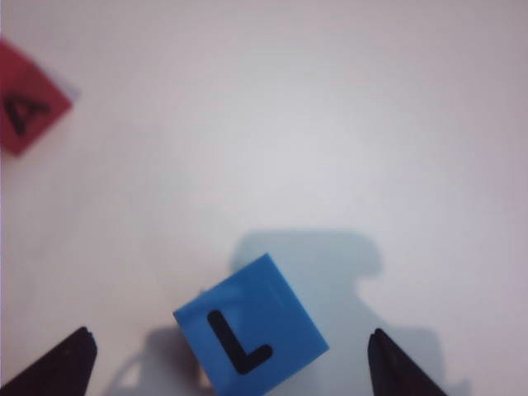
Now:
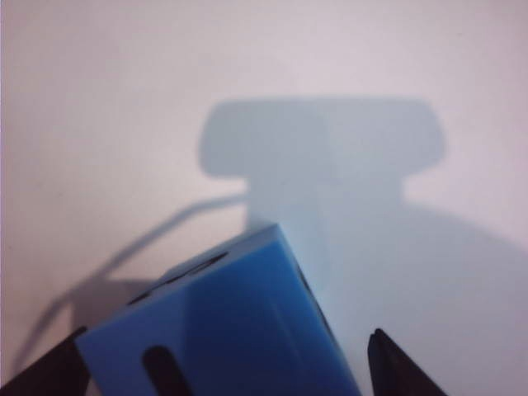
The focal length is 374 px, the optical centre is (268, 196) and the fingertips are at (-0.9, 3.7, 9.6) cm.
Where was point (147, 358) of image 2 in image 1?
[210, 318]
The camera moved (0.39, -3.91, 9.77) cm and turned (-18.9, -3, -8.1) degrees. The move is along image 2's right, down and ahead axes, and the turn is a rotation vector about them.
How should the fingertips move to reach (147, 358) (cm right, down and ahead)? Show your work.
Same point in image 1: (210, 318)
Lens distortion: small
With the camera's turn undone = (210, 318) rotated by (18.9, 3, 8.1) degrees = (225, 183)
Parallax in y = 183 - 358 = -175 px
Pixels from centre = 183 - 196 = -13 px
Depth = (focal length × move down - pixels from centre × move ahead) / parallax = (374 × (-3.91) - (-13) × 9.77) / (-175) = (-1462.34 - (-127.01)) / (-175) = -1335.33 / (-175) = 7.6 cm
Right of the camera = (x - centre x) × depth / focal length = (147 - 268) × 7.6 / 374 = -2.5 cm
Down from the camera = (y - centre y) × depth / focal length = (358 - 196) × 7.6 / 374 = 3.3 cm
Offset = (right, down, depth) - fingertips = (-2.5, 3.3, 7.6) - (-0.9, 3.7, 9.6) = (-1.6, -0.4, -2.0) cm
Between the fingers? maybe
